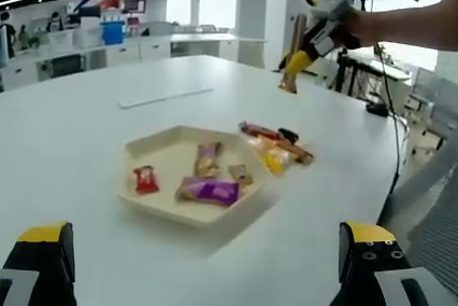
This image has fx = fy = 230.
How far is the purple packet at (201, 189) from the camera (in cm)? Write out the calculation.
Real size ≈ 7.3 cm
Edges: (181, 186), (238, 195)
Apparent size = √((238 - 181)² + (195 - 186)²) = 58 px
Depth = focal length · real size / apparent size = 230 · 7.3 / 58 = 28.9 cm
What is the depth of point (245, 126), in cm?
46.9
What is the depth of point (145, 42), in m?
2.42
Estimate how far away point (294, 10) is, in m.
4.45
